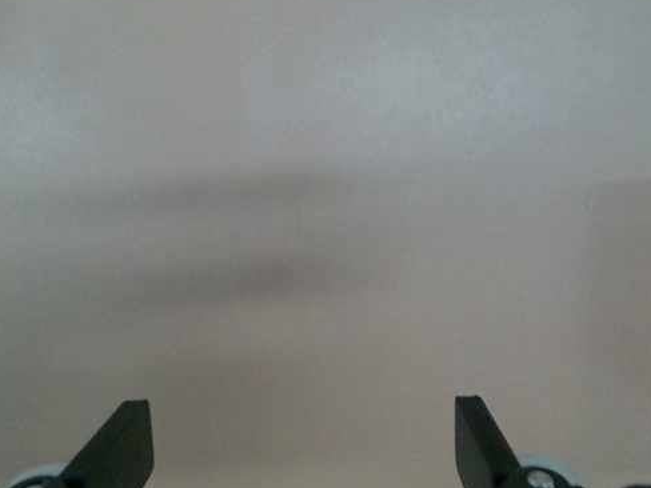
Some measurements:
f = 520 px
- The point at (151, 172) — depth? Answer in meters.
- 0.549 meters
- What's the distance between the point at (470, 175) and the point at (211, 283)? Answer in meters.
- 0.300 meters
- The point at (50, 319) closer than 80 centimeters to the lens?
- yes
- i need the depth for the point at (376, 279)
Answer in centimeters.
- 55.9 centimeters
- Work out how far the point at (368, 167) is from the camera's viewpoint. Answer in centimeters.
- 53.5 centimeters
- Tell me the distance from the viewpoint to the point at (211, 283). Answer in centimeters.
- 57.0 centimeters
